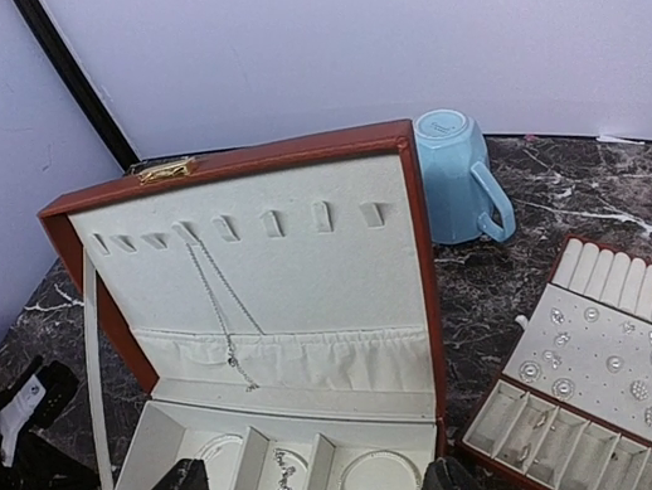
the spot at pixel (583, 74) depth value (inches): 16.7
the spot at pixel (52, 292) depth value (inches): 22.6
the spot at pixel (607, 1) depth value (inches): 13.7
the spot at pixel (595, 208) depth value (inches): 15.0
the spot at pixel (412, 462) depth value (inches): 10.7
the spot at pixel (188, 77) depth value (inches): 24.6
